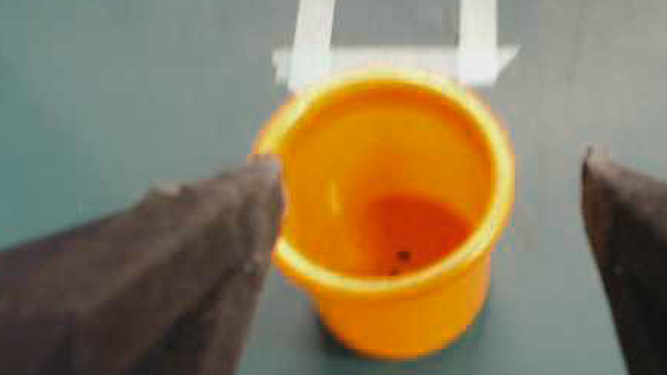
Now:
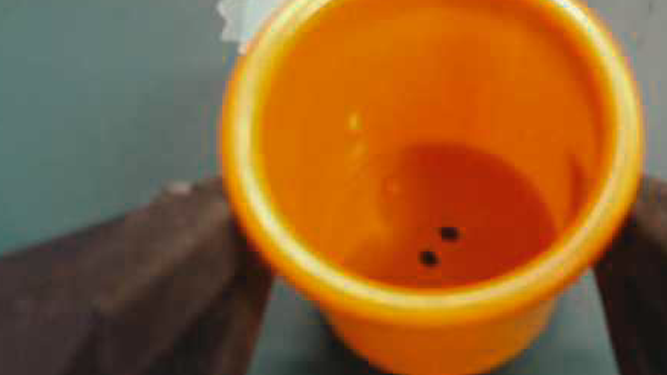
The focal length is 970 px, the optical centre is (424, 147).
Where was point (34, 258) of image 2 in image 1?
on the gripper
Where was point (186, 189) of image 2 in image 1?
on the gripper
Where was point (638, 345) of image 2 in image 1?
on the gripper
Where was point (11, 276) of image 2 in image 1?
on the gripper
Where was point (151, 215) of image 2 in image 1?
on the gripper
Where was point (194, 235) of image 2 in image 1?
on the gripper
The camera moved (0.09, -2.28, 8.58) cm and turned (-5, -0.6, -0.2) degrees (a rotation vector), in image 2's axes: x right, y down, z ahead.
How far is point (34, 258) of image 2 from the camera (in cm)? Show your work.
Match in image 1: it moves with the camera, so can't triangulate
Depth by eye ≈ 11.0 cm
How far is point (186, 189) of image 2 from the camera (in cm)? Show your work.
Match in image 1: it moves with the camera, so can't triangulate
Depth by eye ≈ 14.1 cm
